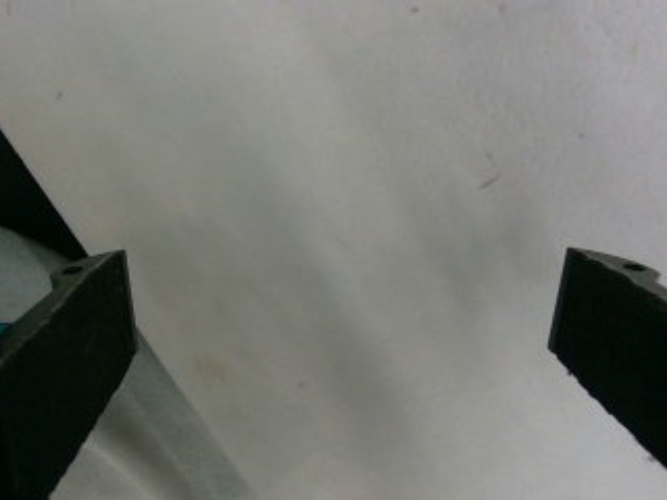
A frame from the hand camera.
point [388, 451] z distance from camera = 13 cm
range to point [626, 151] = 11 cm
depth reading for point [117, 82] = 11 cm
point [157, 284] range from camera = 12 cm
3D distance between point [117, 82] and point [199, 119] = 2 cm
